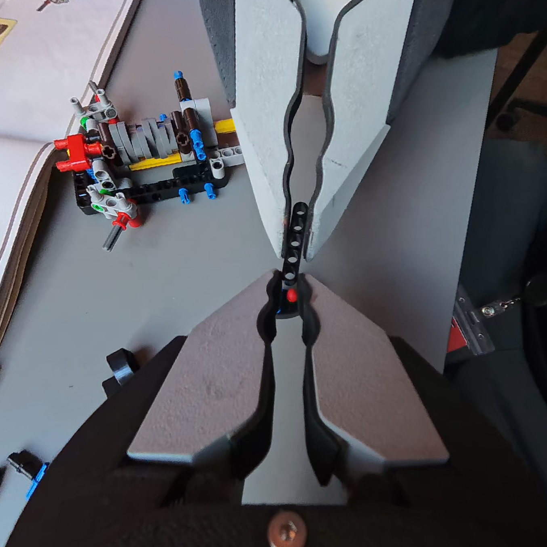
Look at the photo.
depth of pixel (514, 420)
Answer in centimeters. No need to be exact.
26 centimeters.
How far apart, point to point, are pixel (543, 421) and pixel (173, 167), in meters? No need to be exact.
0.35 meters.
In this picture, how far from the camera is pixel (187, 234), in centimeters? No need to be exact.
21 centimeters.
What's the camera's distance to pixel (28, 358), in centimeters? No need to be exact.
17 centimeters.
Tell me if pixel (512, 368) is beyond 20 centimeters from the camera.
Yes.
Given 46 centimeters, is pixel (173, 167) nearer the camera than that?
Yes.
